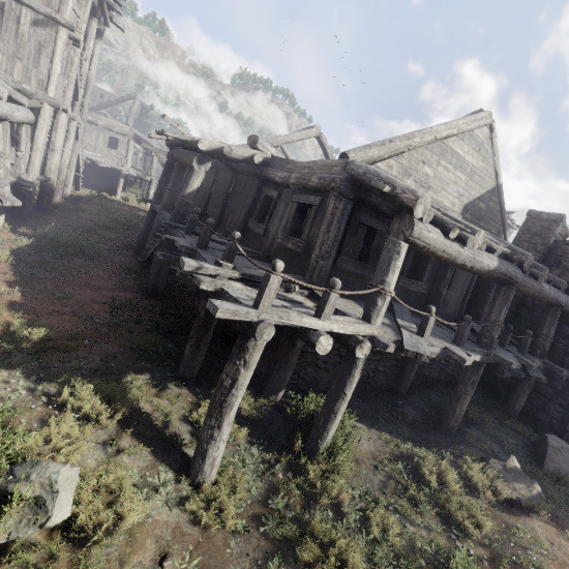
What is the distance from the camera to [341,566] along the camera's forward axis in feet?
15.5

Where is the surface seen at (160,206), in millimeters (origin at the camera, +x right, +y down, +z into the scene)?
(-4612, -2933, 12600)

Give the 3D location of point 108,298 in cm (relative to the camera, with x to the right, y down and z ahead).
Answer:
(-504, 40, 966)

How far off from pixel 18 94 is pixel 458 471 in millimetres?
18524

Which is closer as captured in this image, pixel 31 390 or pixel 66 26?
pixel 31 390

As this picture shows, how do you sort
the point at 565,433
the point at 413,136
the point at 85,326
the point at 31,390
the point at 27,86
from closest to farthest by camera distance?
the point at 31,390 < the point at 85,326 < the point at 413,136 < the point at 565,433 < the point at 27,86

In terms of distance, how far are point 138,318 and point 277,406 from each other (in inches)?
174

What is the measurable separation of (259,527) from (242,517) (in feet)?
0.98

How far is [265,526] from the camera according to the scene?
4.94 meters

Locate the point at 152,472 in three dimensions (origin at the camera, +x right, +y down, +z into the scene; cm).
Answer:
(-202, 289, 515)

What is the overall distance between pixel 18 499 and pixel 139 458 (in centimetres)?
179

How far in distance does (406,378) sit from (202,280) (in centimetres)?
783

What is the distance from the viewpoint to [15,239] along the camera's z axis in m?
11.6

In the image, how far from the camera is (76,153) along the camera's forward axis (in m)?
19.7

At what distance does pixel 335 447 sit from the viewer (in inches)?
261

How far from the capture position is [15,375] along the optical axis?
539 cm

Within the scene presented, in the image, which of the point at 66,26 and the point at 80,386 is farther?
the point at 66,26

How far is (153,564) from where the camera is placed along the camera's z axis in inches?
159

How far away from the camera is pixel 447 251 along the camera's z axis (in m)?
6.74

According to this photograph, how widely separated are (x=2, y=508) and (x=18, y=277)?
690 centimetres

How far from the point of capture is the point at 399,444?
318 inches

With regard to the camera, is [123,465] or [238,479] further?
[238,479]

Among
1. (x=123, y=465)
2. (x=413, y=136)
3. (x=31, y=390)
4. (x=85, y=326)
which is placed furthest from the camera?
(x=413, y=136)
